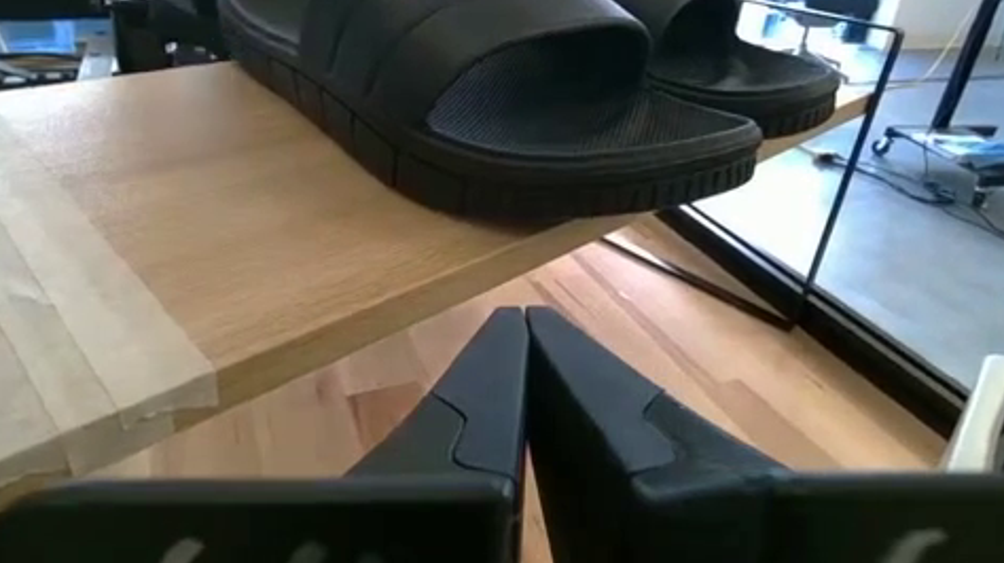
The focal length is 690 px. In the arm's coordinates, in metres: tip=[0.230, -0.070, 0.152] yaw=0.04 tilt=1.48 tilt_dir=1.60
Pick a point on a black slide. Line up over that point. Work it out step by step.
Black slide: at (443, 47)
Where the gripper would land: (511, 462)
Offset right in the image ≈ -0.018 m
Offset up in the image ≈ 0.095 m
Image right, in the arm's axes = (cos(yaw), sin(yaw)) = (cos(0.04), sin(0.04)) = (0.999, 0.040)
Image up, in the arm's axes = (-sin(yaw), cos(yaw)) = (-0.040, 0.999)
Move = offset right · image right + offset up · image up = -0.018 · (0.999, 0.040) + 0.095 · (-0.040, 0.999) = (-0.022, 0.094) m
Target = tip + move = (0.230, -0.070) + (-0.022, 0.094) = (0.208, 0.024) m
Length of the move = √((-0.022)² + 0.094²) = 0.097 m
Lined up to begin with (within 0.02 m)? 0.097 ≥ 0.02, so no
